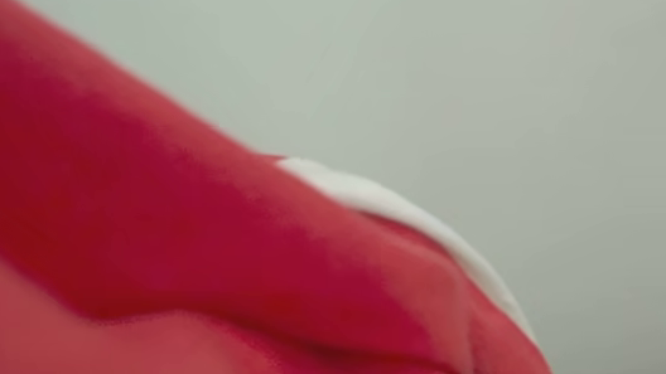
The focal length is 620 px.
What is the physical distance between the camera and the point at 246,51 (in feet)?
2.29

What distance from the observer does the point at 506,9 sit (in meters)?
0.74

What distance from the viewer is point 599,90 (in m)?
0.77

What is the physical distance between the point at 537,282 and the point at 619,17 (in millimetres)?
357

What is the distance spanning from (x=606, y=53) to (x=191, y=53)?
0.50 meters

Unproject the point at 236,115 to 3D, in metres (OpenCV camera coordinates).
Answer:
(-0.109, -0.080, 0.709)

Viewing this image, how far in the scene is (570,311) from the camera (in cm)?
82.0

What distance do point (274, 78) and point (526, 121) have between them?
0.32 m

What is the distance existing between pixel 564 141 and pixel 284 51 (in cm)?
37.0

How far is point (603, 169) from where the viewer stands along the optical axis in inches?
31.18

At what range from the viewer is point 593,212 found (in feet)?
2.62

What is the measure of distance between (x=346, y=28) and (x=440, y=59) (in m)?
0.12

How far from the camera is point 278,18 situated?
700 mm

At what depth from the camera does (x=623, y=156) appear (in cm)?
79.3

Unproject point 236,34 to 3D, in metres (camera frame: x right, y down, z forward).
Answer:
(-0.106, -0.166, 0.696)

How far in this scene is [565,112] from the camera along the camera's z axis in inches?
30.35

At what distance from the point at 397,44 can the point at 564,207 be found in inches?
12.07

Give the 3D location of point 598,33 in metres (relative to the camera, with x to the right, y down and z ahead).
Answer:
(0.331, -0.193, 0.759)
